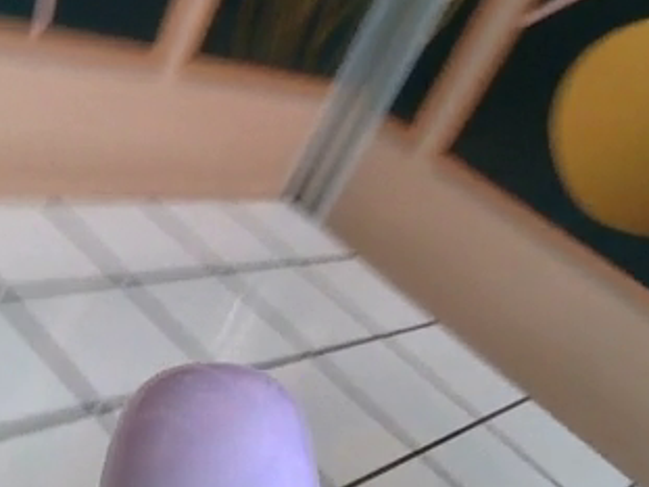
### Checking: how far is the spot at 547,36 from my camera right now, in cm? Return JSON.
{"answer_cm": 76.9}

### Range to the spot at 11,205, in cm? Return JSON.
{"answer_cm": 55.4}

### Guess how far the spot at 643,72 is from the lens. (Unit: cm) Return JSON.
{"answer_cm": 72.8}

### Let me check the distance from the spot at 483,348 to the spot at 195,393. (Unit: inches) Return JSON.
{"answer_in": 29.5}

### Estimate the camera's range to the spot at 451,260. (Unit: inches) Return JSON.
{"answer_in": 32.2}

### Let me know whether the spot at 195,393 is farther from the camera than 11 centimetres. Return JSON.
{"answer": false}

